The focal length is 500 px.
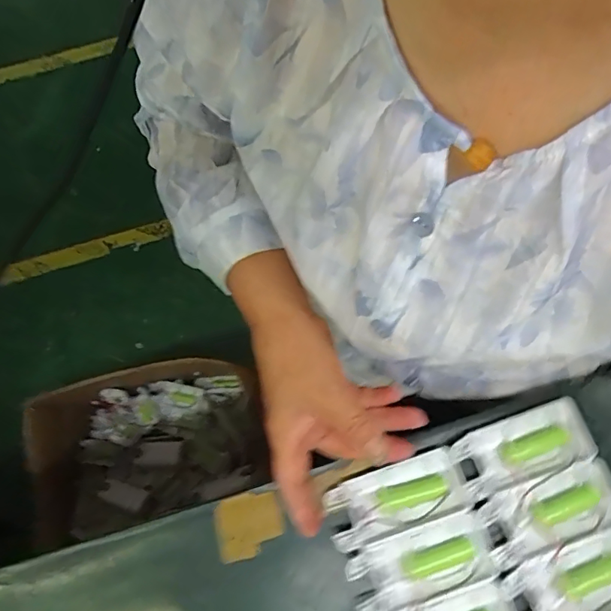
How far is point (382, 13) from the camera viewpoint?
209 mm

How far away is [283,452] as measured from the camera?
0.337 m

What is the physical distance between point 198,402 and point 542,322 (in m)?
0.775

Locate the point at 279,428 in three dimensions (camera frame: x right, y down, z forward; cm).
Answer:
(-1.7, 8.1, 33.5)

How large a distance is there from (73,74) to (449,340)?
4.767 feet

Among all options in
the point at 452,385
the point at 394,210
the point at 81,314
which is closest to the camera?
the point at 394,210

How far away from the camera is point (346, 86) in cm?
23.6

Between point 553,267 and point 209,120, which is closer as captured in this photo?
point 553,267

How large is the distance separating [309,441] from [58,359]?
44.32 inches

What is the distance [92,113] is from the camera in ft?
4.428

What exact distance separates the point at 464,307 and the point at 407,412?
0.120m

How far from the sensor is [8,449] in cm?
118.8

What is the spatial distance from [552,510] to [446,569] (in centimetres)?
8.5

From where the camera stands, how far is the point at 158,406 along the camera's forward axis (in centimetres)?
93.7

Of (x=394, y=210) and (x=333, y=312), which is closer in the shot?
(x=394, y=210)

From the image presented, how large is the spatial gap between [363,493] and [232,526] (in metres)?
0.097

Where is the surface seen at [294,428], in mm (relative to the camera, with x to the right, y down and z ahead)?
(-7, 81, 334)

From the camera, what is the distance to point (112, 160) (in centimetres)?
141.4

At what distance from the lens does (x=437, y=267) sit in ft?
0.861

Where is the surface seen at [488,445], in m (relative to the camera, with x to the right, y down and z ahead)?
(0.137, 0.105, 0.374)

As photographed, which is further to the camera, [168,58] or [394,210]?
[168,58]

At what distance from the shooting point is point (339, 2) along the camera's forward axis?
0.222 m

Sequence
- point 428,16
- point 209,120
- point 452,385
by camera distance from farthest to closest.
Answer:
1. point 452,385
2. point 209,120
3. point 428,16
